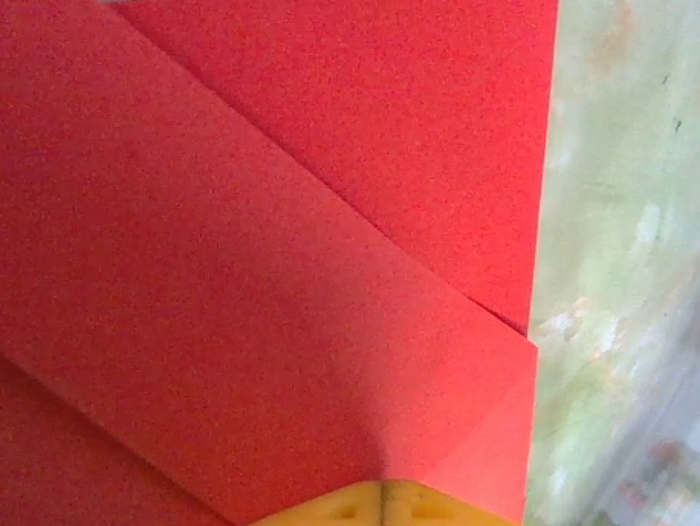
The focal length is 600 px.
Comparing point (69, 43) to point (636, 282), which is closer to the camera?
point (69, 43)

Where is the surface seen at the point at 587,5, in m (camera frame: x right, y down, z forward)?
(0.036, -0.039, 0.090)

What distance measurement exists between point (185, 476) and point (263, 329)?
0.059 feet

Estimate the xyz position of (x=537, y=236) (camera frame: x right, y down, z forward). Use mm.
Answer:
(32, -5, 103)

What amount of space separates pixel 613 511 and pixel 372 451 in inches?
6.22

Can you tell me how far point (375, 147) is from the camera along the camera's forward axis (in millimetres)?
69

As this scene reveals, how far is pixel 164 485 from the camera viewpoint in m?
0.064

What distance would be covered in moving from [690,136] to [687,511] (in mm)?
268

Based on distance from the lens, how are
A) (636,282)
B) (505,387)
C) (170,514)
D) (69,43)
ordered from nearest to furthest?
(69,43), (170,514), (505,387), (636,282)

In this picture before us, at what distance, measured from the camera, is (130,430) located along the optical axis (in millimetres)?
59

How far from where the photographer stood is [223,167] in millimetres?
57

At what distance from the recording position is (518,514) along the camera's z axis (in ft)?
0.452

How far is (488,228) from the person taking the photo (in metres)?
0.089

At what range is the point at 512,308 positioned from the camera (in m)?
0.101

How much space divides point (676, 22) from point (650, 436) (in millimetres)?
148

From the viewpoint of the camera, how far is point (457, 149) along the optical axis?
7.9 cm

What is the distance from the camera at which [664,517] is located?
0.275 meters

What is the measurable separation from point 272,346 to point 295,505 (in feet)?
0.082

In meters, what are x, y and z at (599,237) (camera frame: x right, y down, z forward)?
(0.051, -0.005, 0.121)

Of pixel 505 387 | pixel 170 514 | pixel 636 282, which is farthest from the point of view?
pixel 636 282

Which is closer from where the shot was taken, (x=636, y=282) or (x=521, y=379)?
(x=521, y=379)

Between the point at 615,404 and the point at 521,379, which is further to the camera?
the point at 615,404
